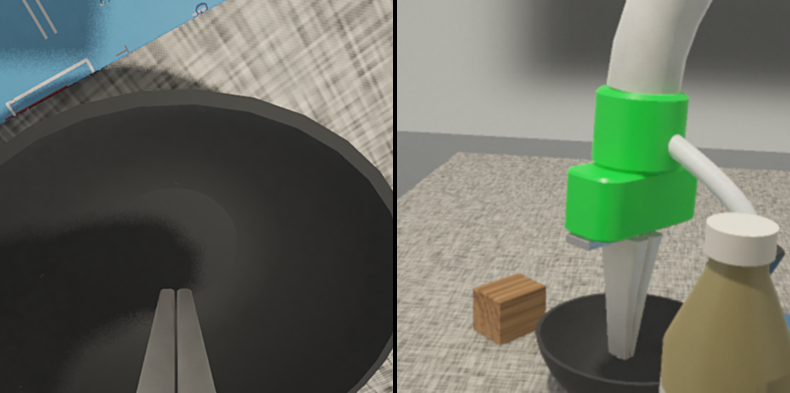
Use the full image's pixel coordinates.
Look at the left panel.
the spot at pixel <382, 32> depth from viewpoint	109 millimetres
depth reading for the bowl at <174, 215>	126 millimetres
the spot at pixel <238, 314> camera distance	143 millimetres
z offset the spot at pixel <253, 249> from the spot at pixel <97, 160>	36 millimetres
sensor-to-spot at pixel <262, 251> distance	135 millimetres
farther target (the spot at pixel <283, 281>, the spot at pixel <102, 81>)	the spot at pixel <283, 281>
